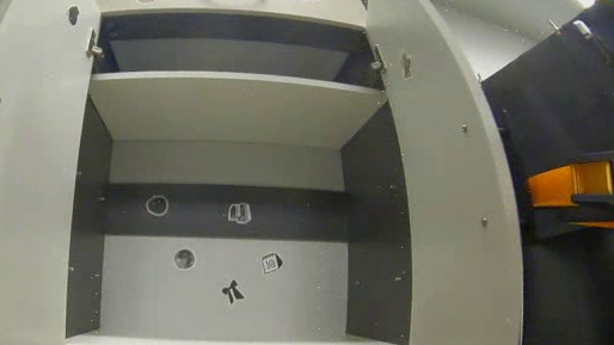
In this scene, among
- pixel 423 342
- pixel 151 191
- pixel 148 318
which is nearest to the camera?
pixel 423 342

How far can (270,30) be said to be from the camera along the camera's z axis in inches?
26.63

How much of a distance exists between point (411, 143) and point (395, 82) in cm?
11.7

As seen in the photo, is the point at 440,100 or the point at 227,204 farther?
the point at 227,204

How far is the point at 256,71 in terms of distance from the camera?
2.615 ft

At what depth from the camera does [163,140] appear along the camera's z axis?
735 millimetres

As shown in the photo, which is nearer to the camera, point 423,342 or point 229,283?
point 423,342

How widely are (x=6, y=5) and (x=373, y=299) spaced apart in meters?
0.67

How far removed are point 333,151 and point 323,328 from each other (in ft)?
1.37

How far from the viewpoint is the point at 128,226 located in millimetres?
646

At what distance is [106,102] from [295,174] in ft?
1.30

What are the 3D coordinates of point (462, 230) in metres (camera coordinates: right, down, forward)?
(0.183, 0.059, 0.413)

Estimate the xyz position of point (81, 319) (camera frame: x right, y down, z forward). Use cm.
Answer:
(-33.1, 24.4, 45.5)

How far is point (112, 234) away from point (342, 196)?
1.543 ft

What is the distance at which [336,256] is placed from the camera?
2.476ft

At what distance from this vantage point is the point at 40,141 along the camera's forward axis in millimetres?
301

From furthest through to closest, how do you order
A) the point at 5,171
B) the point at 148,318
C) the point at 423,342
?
the point at 148,318
the point at 423,342
the point at 5,171

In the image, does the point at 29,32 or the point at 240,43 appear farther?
the point at 240,43

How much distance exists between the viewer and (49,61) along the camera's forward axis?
0.33 m

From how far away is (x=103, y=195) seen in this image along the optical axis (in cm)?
62.1

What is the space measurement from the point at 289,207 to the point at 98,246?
37.6 centimetres

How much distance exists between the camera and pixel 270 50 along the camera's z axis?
734mm

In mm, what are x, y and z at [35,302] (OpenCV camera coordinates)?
(-239, 125, 256)
